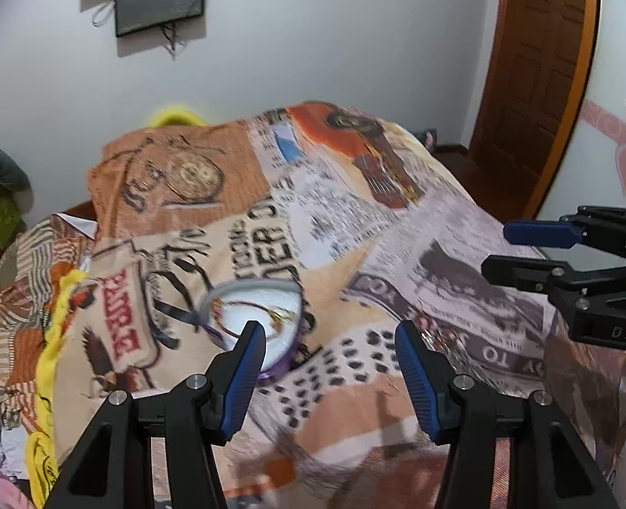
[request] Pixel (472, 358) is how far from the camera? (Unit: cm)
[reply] 19.8 centimetres
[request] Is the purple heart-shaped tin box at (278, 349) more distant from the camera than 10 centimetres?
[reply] yes
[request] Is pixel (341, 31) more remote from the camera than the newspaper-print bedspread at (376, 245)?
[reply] yes
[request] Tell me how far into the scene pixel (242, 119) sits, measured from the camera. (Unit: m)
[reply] 0.780 metres
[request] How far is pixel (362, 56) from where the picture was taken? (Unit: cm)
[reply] 126.6 centimetres
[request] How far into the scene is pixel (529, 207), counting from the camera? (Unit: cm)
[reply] 103.9 centimetres
